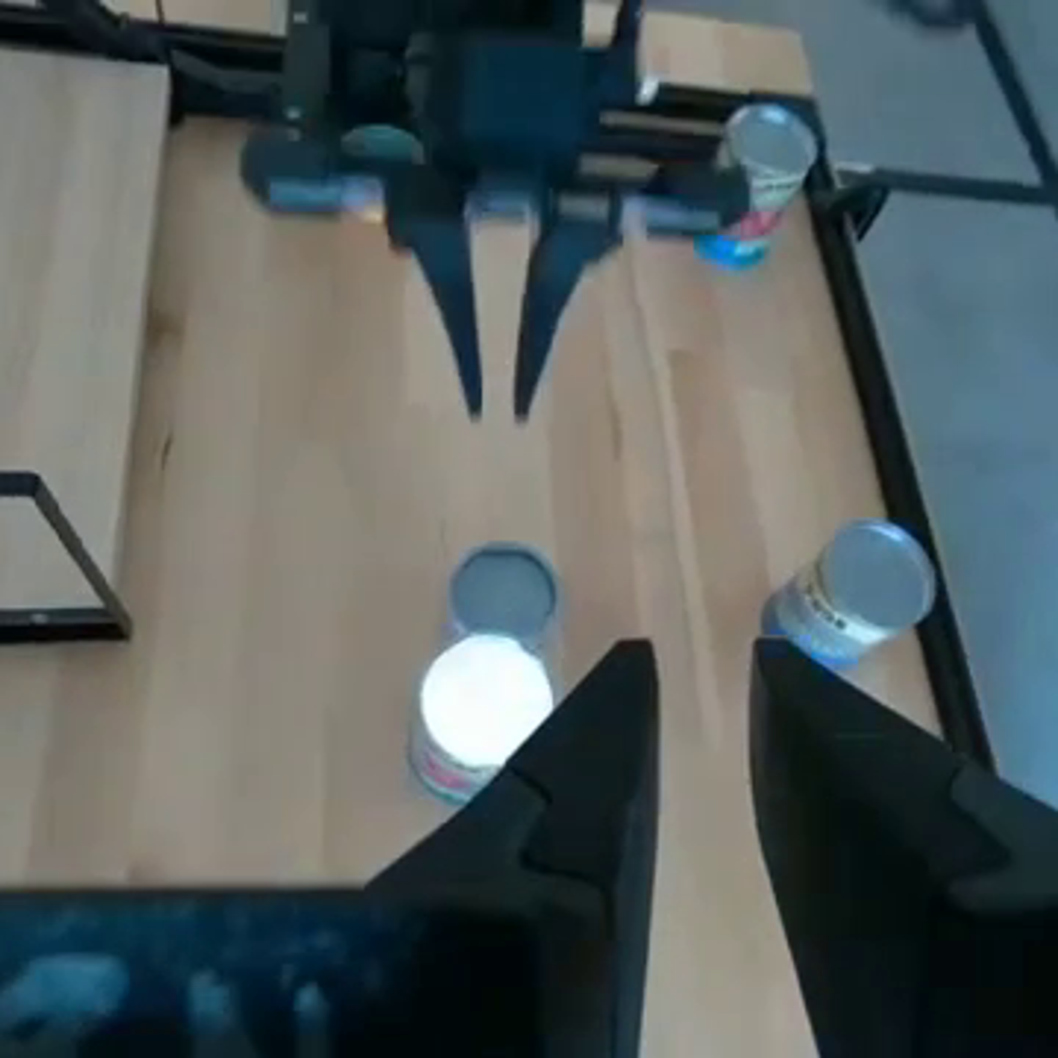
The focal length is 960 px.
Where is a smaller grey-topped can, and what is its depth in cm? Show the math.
Location: (504, 586)
Endpoints: (449, 584), (559, 604)
Apparent size = sqrt((559 - 449)**2 + (604 - 584)**2) = 112 px
Real size ~ 6.6 cm
Distance = focal length * real size / apparent size = 960 * 6.6 / 112 = 56.6 cm
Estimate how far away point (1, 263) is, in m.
0.56
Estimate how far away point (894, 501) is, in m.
0.68
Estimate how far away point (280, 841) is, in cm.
50.2
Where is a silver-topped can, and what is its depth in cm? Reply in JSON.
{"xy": [771, 148], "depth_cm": 68.8}
